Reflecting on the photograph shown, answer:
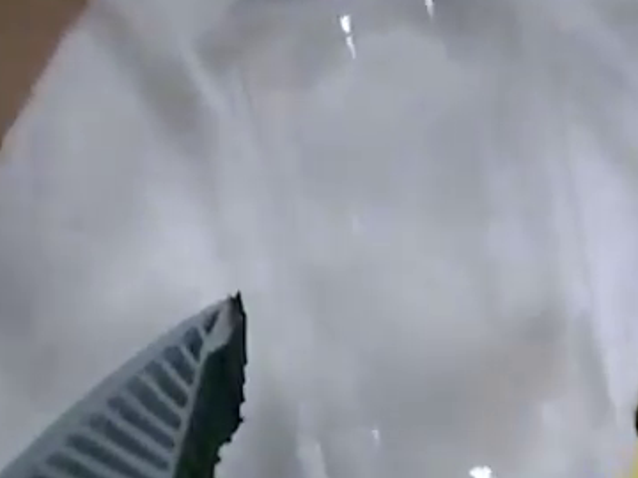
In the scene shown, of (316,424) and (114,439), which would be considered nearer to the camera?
(114,439)

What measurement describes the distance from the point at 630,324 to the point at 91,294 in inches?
3.82

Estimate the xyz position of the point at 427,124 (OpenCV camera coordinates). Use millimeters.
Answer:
(19, -20, 136)

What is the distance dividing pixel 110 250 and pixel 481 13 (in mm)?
78

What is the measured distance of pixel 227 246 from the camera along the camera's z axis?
0.477 ft

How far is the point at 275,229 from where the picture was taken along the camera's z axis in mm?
144

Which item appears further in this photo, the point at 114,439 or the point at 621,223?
the point at 621,223

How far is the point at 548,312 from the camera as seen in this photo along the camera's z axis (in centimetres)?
14.0

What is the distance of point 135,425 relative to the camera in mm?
100

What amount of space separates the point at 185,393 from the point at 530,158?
7.0cm

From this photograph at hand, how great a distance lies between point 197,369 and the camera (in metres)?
0.11

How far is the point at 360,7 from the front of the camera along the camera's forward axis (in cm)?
13.4

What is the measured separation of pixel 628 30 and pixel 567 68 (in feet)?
0.04

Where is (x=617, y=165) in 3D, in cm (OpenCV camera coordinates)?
(5.0, -1.2, 13.4)

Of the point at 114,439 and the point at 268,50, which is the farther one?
the point at 268,50

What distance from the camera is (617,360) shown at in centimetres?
14.1

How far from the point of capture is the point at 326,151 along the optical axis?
140mm

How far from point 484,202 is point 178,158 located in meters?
0.06

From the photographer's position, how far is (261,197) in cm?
14.3

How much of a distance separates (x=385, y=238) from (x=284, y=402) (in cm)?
3.7

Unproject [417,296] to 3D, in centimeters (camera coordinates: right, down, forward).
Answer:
(1.7, 1.0, 14.3)
